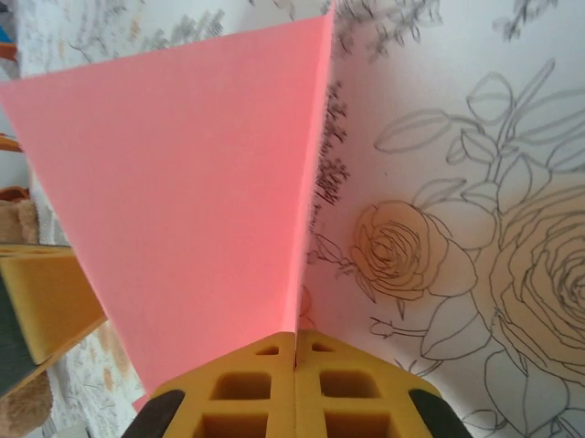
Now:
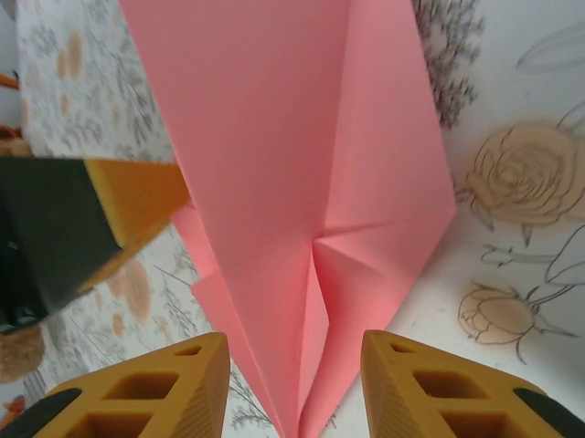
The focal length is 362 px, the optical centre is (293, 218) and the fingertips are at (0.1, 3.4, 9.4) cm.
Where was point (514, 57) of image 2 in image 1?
[372, 139]
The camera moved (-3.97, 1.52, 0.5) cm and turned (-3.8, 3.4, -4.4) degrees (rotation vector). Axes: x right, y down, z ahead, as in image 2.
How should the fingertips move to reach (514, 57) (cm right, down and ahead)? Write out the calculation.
Match in image 1: (372, 139)
Lens distortion: small
With the camera's turn undone = (372, 139) rotated by (3.8, -3.4, 4.4) degrees = (358, 120)
Shift in x = 358 − 514 = -156 px
Pixels from centre = 358 − 293 = 65 px
Depth = (focal length × move right − pixels from centre × move ahead) / shift = (362 × (-3.97) − 65 × 0.5) / (-156) = (-1437.14 − 32.5) / (-156) = -1469.64 / (-156) = 9.4 cm
Right of the camera = (x − centre x) × depth / focal length = (514 − 293) × 9.4 / 362 = 5.7 cm
Down from the camera = (y − centre y) × depth / focal length = (57 − 218) × 9.4 / 362 = -4.2 cm
Offset = (right, down, depth) − fingertips = (5.7, -4.2, 9.4) − (0.1, 3.4, 9.4) = (5.6, -7.6, 0.0) cm
Would closing now pinch that exact spot? no
